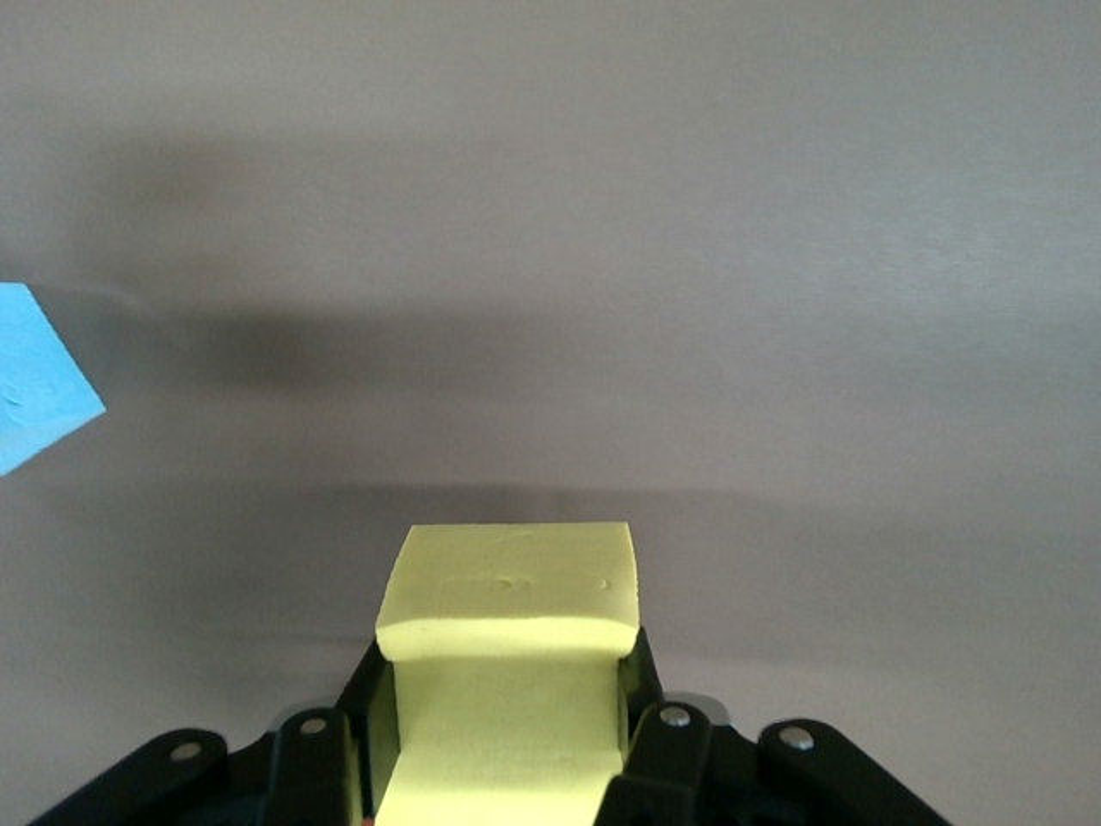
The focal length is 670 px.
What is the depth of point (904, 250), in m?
0.231
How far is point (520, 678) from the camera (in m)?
0.137
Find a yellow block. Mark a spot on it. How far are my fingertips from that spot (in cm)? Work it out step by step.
Where the fingertips would meet: pixel (510, 658), depth: about 16.4 cm
Yellow block: pixel (506, 627), depth: about 13.7 cm
Ahead = object depth - fingertip depth = 13.7 - 16.4 = -2.7 cm
Right of the fingertips: about 0.1 cm
Down from the fingertips: about -1.6 cm
Distance = sqrt(ahead^2 + right^2 + down^2) = sqrt((-2.7)^2 + 0.1^2 + (-1.6)^2) = 3.1 cm
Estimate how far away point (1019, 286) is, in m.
0.229
